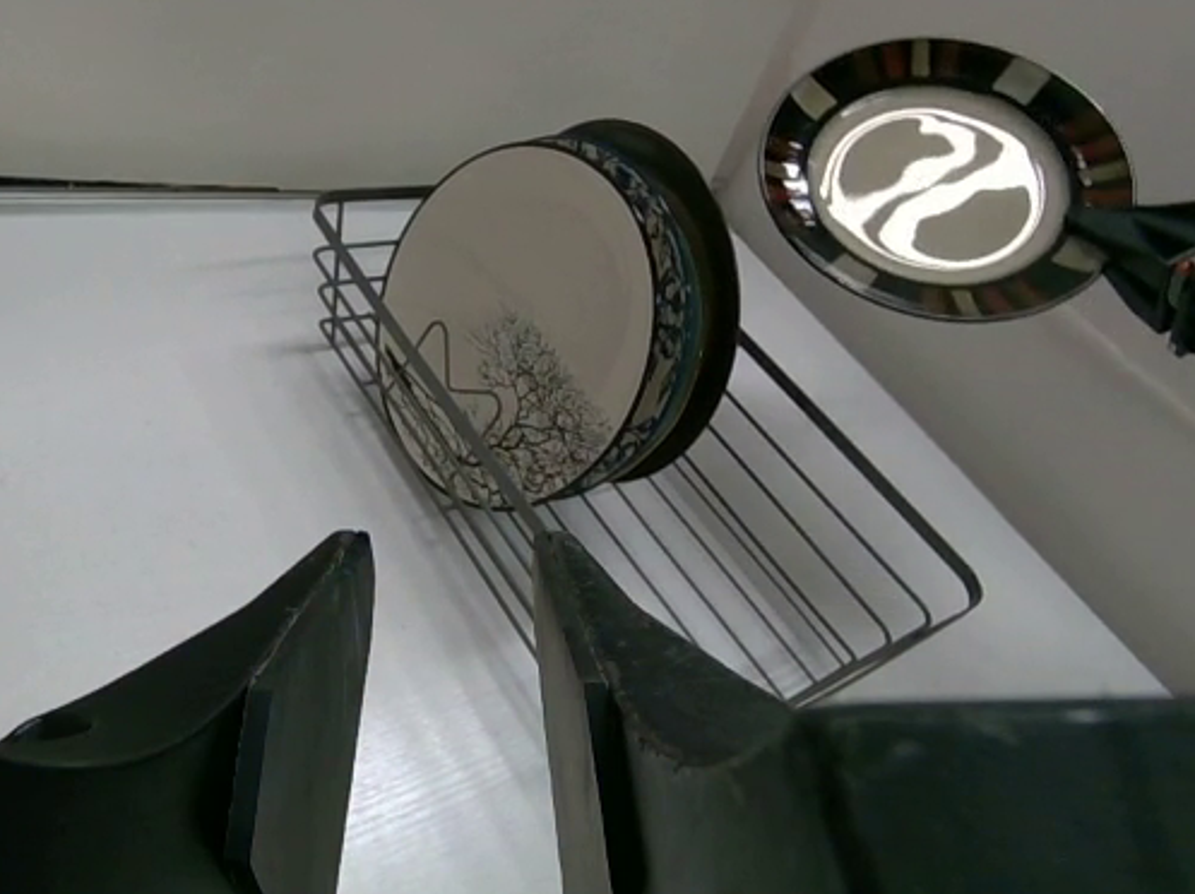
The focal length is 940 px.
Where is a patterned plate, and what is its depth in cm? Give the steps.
Pixel: (929, 164)
Edge pixels: (772, 121), (1066, 219)
Size in pixels = √((1066 - 772)² + (219 - 121)²) = 310 px
Physical size ≈ 18.3 cm
Distance = focal length × physical size / size in pixels = 940 × 18.3 / 310 = 55.5 cm
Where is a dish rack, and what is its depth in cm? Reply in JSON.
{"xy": [775, 549], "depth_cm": 66.3}
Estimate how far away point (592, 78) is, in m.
0.859
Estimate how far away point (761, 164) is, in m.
0.587
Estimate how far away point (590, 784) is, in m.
0.077
